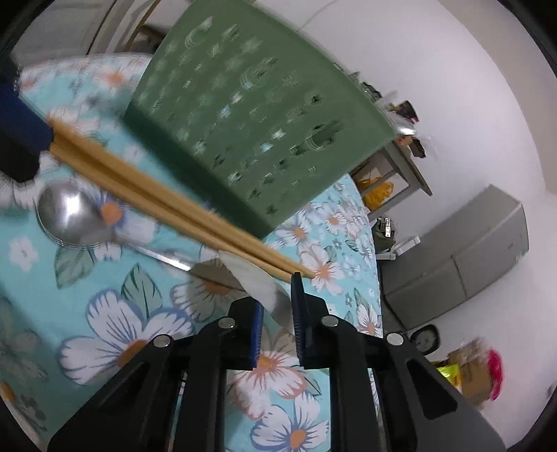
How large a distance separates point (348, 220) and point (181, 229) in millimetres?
305

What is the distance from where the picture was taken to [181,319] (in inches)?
3.96

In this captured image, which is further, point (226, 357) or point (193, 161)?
point (193, 161)

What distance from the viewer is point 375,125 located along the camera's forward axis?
128 mm

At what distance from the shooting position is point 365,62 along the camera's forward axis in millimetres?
1485

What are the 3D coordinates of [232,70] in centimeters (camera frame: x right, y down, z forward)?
(-3.2, -11.8, 12.4)

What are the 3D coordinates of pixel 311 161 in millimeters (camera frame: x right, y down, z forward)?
(27, -52, 156)

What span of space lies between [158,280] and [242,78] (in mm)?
147

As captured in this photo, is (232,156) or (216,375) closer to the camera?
(216,375)

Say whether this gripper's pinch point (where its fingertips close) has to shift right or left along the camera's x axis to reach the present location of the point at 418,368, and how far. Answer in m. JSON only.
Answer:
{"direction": "right", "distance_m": 0.047}

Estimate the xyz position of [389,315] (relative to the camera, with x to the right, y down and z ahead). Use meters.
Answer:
(1.048, 0.789, 1.667)

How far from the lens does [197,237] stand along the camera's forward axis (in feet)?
0.452

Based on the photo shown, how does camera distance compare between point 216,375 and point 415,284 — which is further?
point 415,284

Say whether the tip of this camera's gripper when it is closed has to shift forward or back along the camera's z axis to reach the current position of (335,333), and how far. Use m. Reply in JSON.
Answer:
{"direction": "back", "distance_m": 0.060}

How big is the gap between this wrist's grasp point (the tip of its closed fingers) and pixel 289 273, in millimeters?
62

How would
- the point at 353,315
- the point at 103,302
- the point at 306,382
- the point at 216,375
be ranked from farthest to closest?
the point at 353,315
the point at 306,382
the point at 103,302
the point at 216,375

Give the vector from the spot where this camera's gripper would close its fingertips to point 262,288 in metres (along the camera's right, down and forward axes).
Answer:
(-0.009, -0.005, -0.015)

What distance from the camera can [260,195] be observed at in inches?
7.10

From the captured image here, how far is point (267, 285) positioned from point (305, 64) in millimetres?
148

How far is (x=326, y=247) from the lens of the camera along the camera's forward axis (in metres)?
0.262

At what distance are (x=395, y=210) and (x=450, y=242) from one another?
70.3 centimetres

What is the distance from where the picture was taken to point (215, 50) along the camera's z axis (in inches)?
4.53

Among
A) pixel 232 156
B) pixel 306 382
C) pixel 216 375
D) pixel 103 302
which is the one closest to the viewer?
pixel 216 375

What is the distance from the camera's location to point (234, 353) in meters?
0.066

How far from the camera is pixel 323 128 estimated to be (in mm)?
139

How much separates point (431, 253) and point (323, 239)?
1.951 metres

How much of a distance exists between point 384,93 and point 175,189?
2.221 metres
